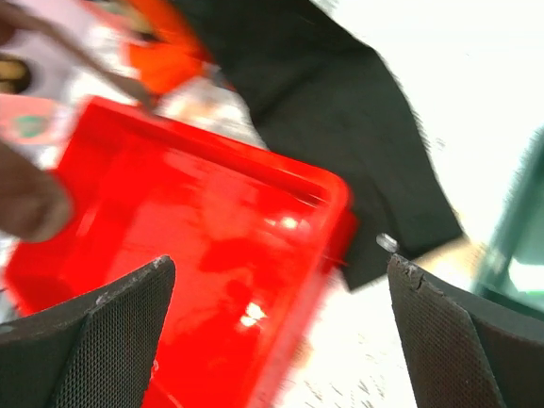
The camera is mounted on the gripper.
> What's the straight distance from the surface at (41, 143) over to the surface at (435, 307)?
80.6 centimetres
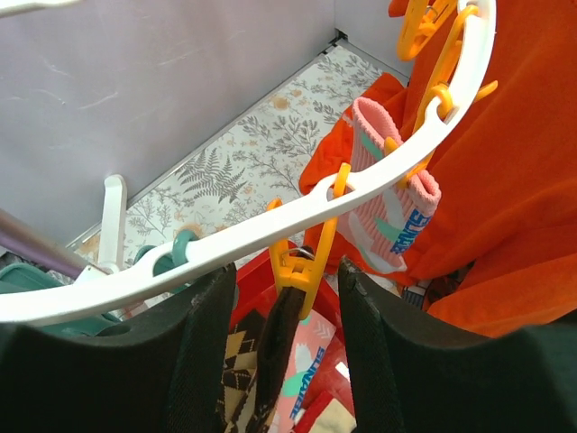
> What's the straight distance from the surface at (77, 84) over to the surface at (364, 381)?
53.4 centimetres
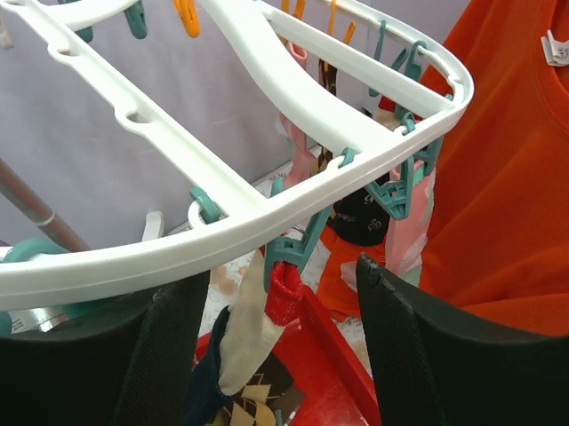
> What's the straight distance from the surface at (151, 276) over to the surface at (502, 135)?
38.9 centimetres
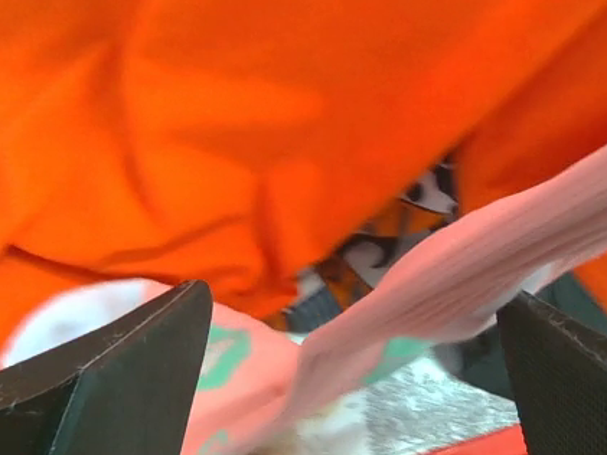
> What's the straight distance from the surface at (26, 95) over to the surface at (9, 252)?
7.2 centimetres
